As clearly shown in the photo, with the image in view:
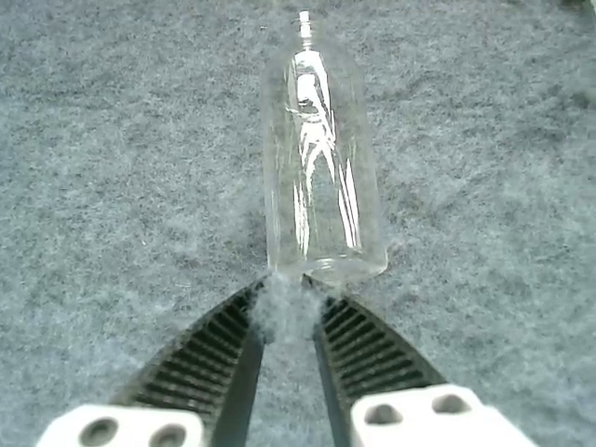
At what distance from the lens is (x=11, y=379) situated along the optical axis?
166mm

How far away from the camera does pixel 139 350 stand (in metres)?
0.166

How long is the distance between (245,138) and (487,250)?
0.114m

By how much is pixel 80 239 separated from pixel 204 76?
0.096 metres

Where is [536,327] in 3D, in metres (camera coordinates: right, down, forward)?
(0.089, 0.039, 0.157)

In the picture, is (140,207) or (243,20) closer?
(140,207)

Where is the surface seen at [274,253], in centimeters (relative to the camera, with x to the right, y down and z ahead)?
(-0.9, 1.2, 16.9)

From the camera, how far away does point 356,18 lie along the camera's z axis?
8.28 inches

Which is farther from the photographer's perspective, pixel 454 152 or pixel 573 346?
pixel 454 152

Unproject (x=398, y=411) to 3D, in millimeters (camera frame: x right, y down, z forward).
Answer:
(18, 34, 76)

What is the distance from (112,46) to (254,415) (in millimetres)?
192

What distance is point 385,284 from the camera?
16.7cm

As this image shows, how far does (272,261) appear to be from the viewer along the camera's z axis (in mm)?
169

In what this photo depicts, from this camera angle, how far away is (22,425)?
161 mm

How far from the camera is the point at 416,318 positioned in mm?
162

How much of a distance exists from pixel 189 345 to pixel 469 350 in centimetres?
10.7

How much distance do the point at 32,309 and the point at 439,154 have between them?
0.604 feet

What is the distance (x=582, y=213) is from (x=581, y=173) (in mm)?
18

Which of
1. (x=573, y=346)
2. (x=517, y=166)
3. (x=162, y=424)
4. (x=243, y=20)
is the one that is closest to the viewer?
(x=162, y=424)

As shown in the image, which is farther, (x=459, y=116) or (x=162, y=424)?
(x=459, y=116)

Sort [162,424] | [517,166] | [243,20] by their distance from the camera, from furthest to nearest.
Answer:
[243,20]
[517,166]
[162,424]

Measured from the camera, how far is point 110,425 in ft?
0.242

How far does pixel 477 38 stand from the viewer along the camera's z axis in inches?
7.93
